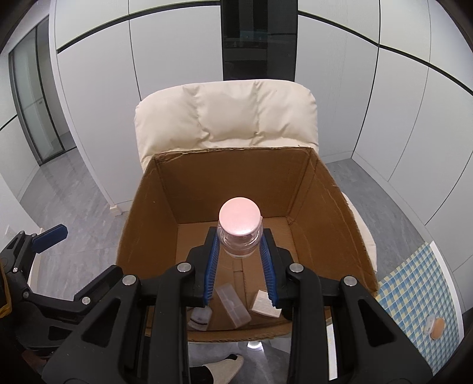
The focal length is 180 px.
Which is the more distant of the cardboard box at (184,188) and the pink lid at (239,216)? The cardboard box
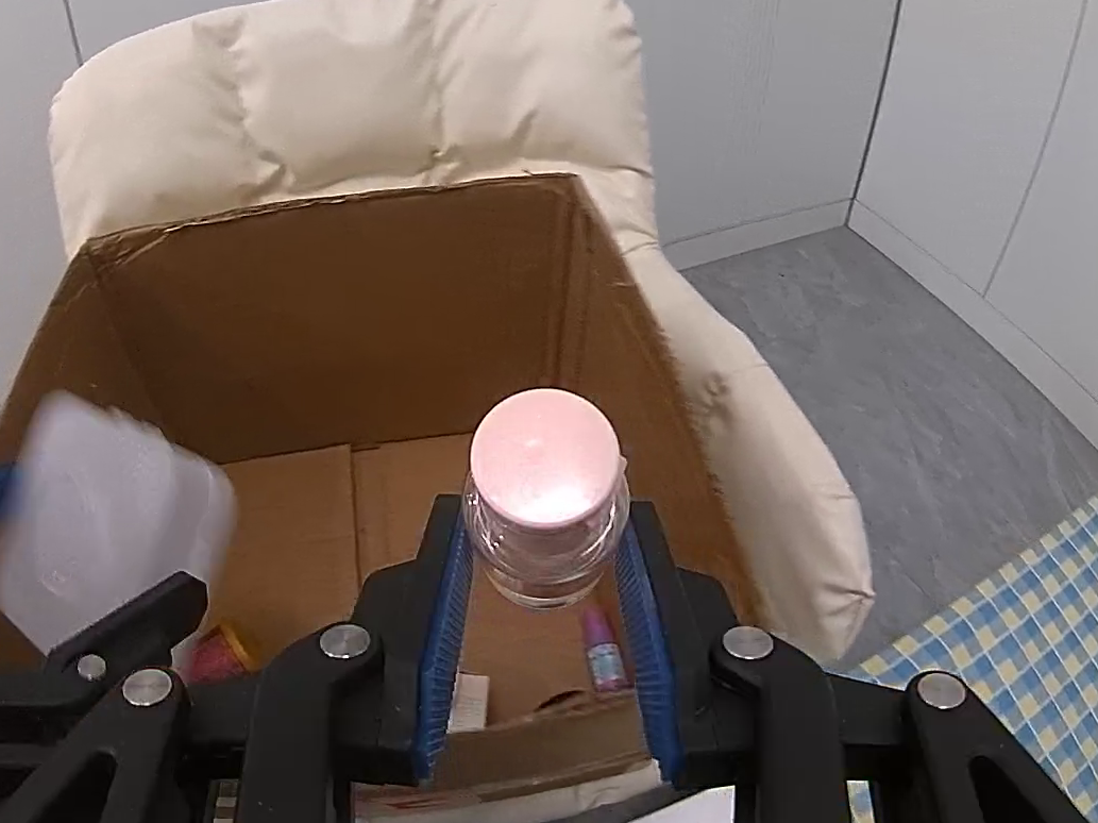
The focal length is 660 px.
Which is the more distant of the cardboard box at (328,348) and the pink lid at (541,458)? The cardboard box
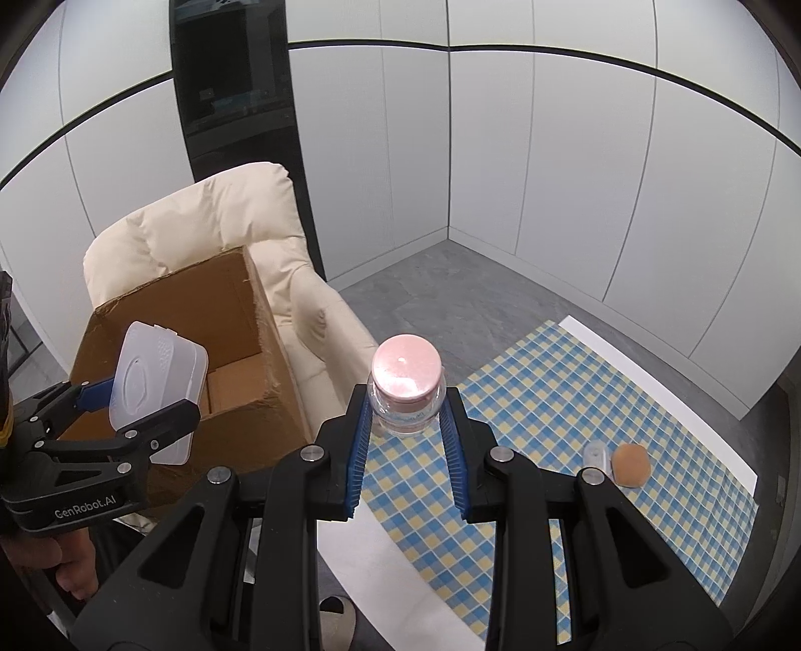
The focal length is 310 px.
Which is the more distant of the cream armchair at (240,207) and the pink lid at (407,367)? The cream armchair
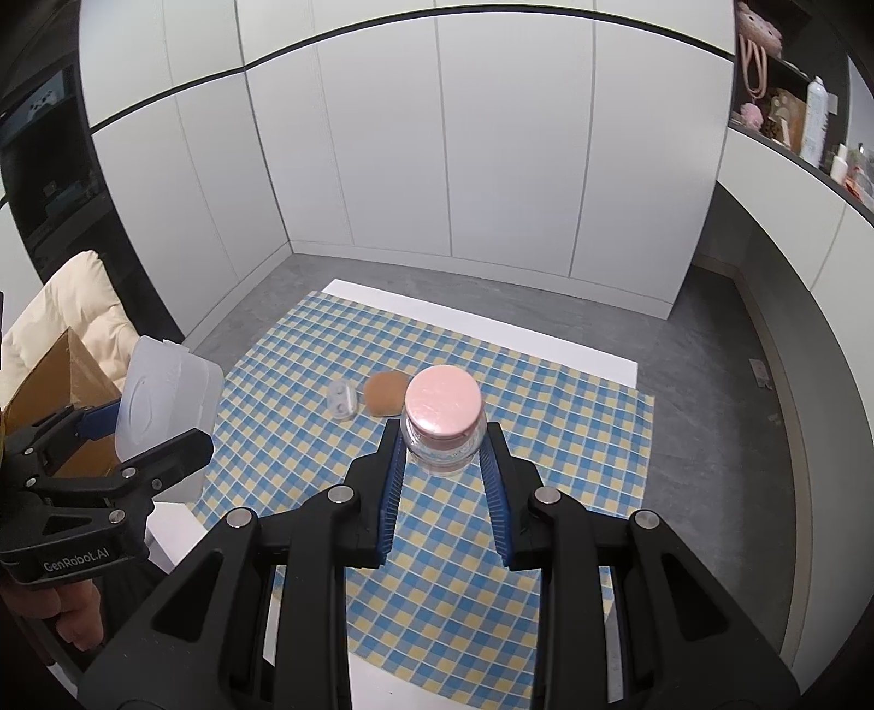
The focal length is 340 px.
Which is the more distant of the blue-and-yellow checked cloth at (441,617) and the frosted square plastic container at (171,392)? The blue-and-yellow checked cloth
